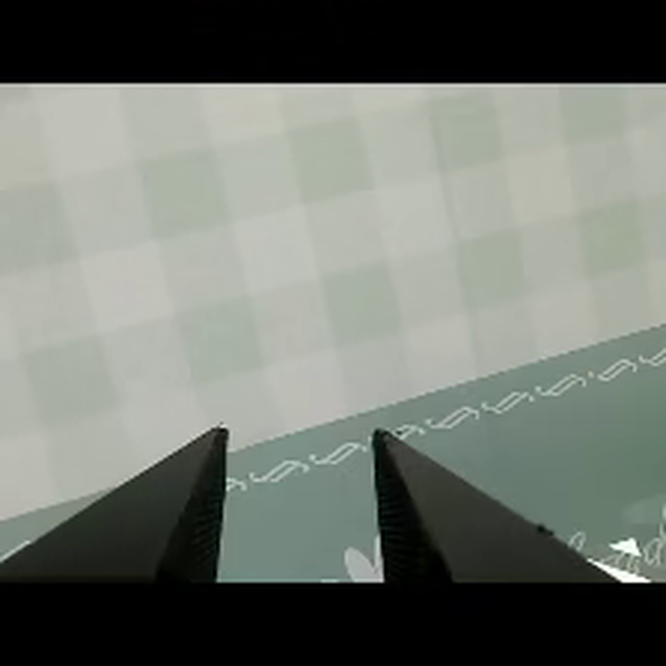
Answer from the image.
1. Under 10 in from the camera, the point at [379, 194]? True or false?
false
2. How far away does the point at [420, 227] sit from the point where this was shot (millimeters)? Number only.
388
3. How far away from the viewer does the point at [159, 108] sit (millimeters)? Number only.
352
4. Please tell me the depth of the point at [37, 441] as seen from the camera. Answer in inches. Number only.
14.0
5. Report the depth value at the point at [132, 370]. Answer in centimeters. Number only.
36.2
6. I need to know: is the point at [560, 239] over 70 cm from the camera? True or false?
false
